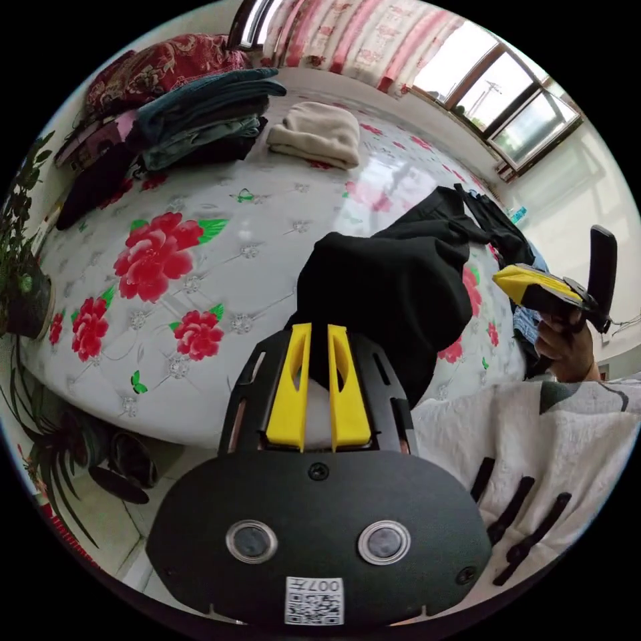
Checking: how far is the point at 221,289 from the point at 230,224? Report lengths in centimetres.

13.8

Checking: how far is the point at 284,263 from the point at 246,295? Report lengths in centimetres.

8.7

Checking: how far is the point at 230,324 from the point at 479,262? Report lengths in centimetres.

79.5

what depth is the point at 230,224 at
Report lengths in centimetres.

29.8

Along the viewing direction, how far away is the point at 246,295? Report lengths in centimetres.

27.9

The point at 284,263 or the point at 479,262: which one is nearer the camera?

point at 284,263

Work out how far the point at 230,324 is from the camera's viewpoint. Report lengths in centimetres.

26.1

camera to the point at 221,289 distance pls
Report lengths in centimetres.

26.9

